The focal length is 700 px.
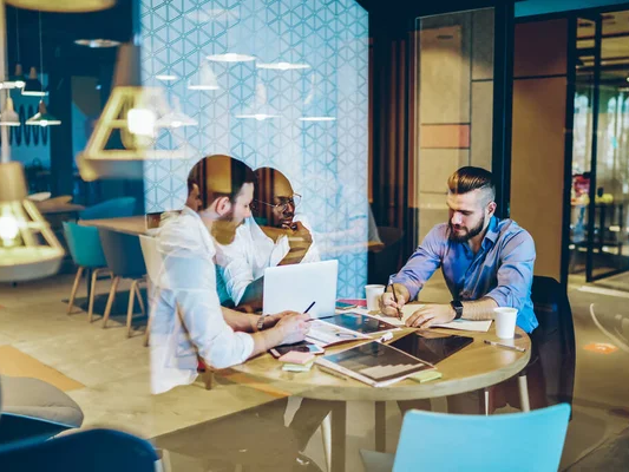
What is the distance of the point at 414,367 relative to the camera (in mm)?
2052

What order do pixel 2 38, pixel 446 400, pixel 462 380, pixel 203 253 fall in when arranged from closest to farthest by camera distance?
pixel 462 380 → pixel 203 253 → pixel 446 400 → pixel 2 38

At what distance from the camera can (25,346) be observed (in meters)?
4.52

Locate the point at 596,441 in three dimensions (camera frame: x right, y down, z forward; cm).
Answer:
(137, 100, 338)

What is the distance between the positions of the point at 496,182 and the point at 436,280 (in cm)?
94

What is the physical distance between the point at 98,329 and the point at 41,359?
60cm

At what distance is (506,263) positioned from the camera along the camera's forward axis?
2913 millimetres

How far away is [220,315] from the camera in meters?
2.24

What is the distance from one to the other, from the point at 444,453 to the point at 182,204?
295 centimetres

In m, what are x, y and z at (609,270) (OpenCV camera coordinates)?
(3.03, 0.36, 7.17)

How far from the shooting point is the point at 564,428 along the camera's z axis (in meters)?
1.62

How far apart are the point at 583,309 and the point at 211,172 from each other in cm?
351

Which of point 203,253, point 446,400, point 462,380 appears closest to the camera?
point 462,380

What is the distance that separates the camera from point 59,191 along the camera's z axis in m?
6.28

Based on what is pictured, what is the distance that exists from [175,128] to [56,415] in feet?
6.42

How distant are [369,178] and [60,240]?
2406mm

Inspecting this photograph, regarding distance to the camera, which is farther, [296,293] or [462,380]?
[296,293]

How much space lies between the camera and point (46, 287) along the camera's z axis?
5.18 meters

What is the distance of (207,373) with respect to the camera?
7.86 feet

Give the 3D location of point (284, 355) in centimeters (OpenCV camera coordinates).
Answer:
(-9, 37, 217)

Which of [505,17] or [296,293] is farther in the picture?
[505,17]

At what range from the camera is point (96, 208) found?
5.74 metres
